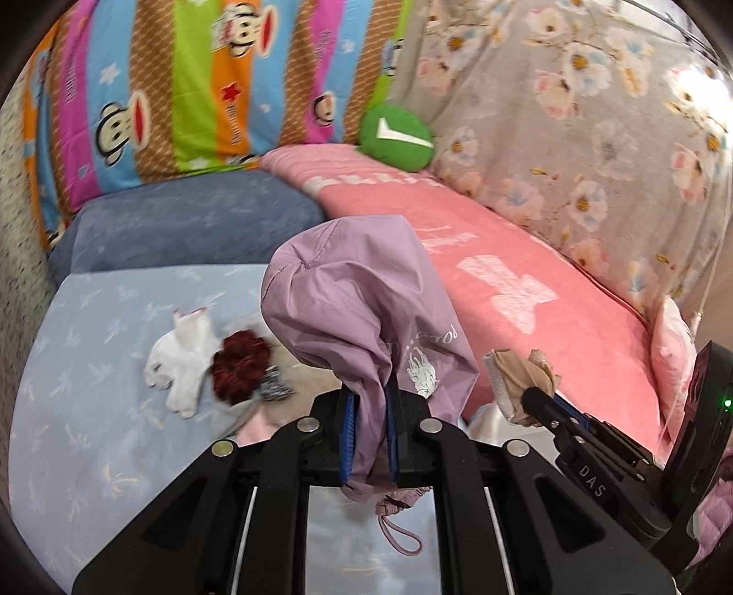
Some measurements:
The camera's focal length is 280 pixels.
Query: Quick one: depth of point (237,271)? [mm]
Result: 452 mm.
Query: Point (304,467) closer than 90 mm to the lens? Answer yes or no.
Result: Yes.
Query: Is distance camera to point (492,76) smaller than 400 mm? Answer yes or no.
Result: No.
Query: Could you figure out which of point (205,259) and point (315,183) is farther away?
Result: Point (315,183).
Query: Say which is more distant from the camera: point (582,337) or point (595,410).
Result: Point (582,337).
